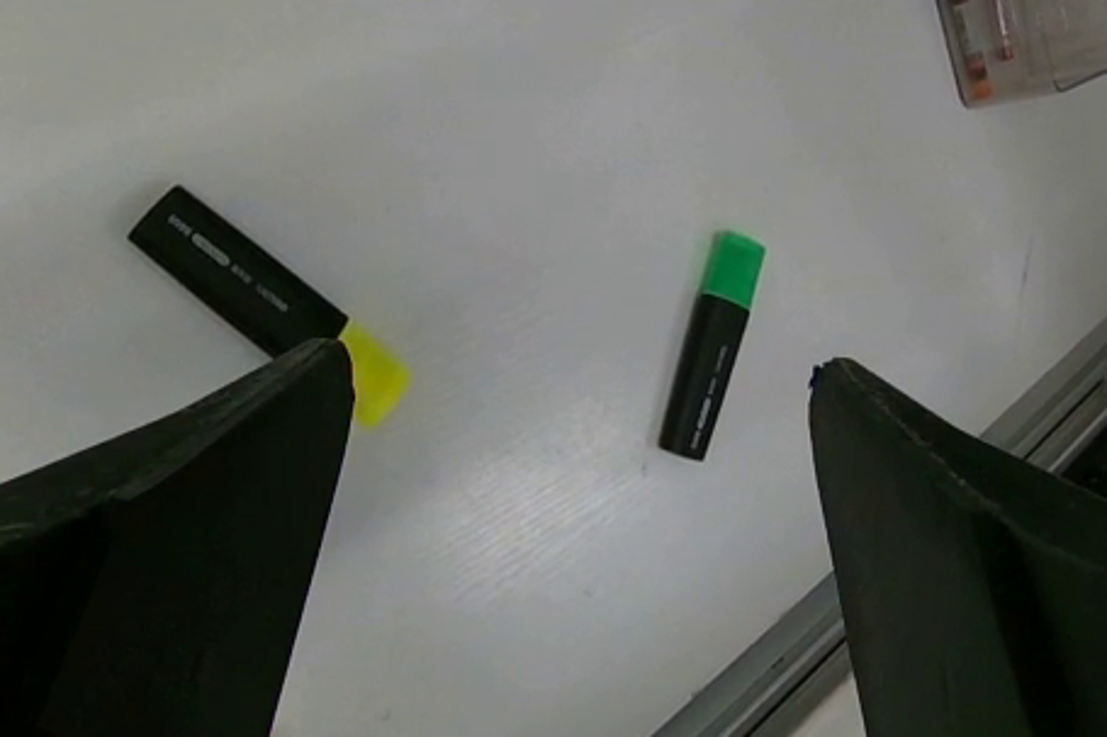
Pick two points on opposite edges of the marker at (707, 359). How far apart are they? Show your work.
Actual size ≈ 10.4 cm
Edges: (680, 453), (743, 236)
Size in the image = √((743 − 680)² + (453 − 236)²) = 226 px
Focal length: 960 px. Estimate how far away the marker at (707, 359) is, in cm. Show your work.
Depth = focal length × actual size ÷ size in the image = 960 × 10.4 ÷ 226 = 44.2 cm
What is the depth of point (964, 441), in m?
0.104
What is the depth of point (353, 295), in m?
0.351
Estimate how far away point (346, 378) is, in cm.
15.2
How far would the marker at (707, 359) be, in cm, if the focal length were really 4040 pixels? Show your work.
Depth = focal length × actual size ÷ size in the image = 4040 × 10.4 ÷ 226 = 185.9 cm
